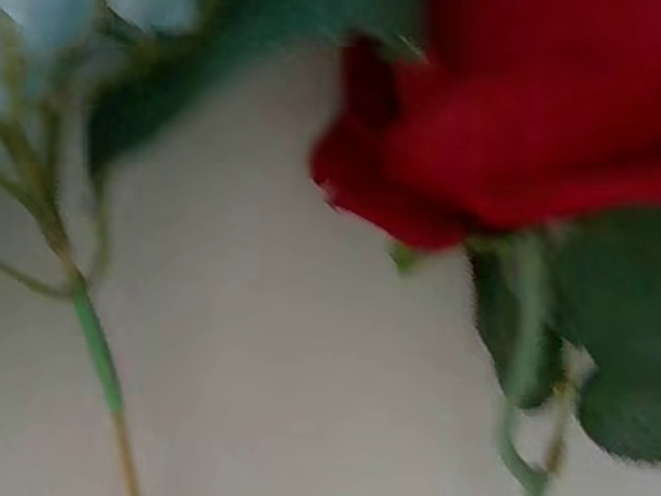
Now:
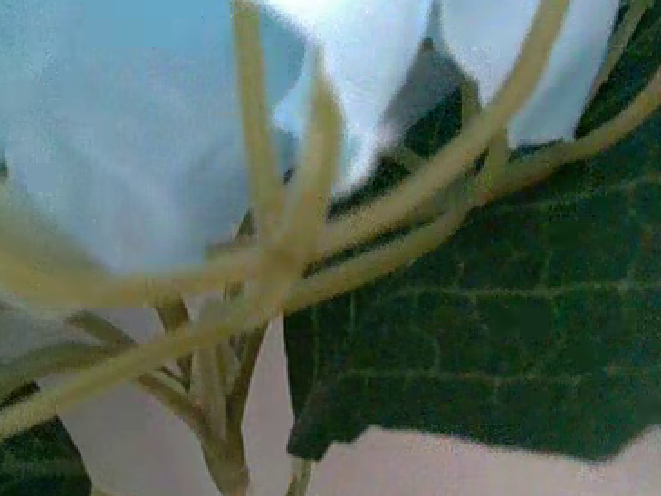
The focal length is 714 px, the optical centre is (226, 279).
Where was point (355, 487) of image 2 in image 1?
[161, 275]
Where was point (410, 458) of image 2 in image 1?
[195, 255]
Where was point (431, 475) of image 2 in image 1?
[211, 265]
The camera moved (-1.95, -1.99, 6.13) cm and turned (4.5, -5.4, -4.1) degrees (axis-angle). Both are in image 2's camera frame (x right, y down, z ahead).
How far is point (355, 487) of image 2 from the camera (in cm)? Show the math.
Same point in image 1: (161, 275)
Lens distortion: small
Corrected for the turn = (161, 275) rotated by (-4.5, 5.4, 4.1) degrees = (227, 329)
Shift in y = 329 - 487 = -158 px
Pixels from centre = 329 - 279 = 50 px
Depth = (focal length × move down - pixels from centre × move ahead) / shift = (714 × (-1.99) - 50 × 6.13) / (-158) = (-1420.86 - 306.5) / (-158) = -1727.36 / (-158) = 10.9 cm
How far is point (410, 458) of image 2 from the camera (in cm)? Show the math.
Same point in image 1: (195, 255)
Lens distortion: small
Corrected for the turn = (195, 255) rotated by (-4.5, 5.4, 4.1) degrees = (262, 311)
Shift in x = 262 - 410 = -148 px
Pixels from centre = 262 - 226 = 36 px
Depth = (focal length × move right - pixels from centre × move ahead) / shift = (714 × (-1.95) - 36 × 6.13) / (-148) = (-1392.3 - 220.68) / (-148) = -1612.98 / (-148) = 10.9 cm
